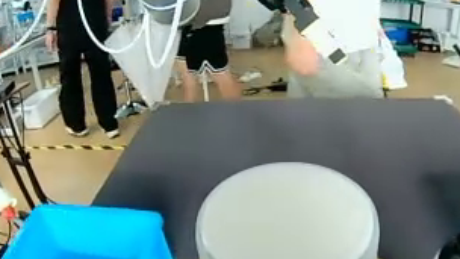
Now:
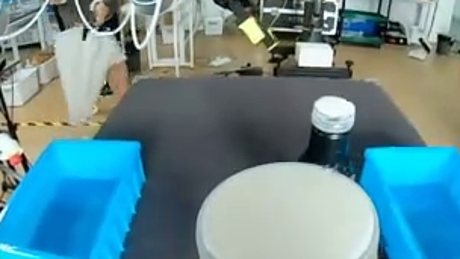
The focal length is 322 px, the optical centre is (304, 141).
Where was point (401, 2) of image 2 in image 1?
[433, 8]
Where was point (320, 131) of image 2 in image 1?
out of view
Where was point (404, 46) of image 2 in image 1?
[438, 53]
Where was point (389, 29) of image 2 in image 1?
[422, 36]
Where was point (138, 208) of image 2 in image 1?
out of view
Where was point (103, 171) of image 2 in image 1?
[112, 247]
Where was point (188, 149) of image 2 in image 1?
hidden
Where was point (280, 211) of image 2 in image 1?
moved
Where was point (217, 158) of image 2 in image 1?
hidden
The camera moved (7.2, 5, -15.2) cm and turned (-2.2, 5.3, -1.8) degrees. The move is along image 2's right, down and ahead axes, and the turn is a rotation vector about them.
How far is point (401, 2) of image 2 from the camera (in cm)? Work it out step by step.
In image 1: (433, 8)
Lens distortion: too large to triangulate
Estimated depth ≈ 425.2 cm
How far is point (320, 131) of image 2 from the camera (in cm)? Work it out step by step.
In image 1: out of view, so can't triangulate
Estimated depth ≈ 29.9 cm
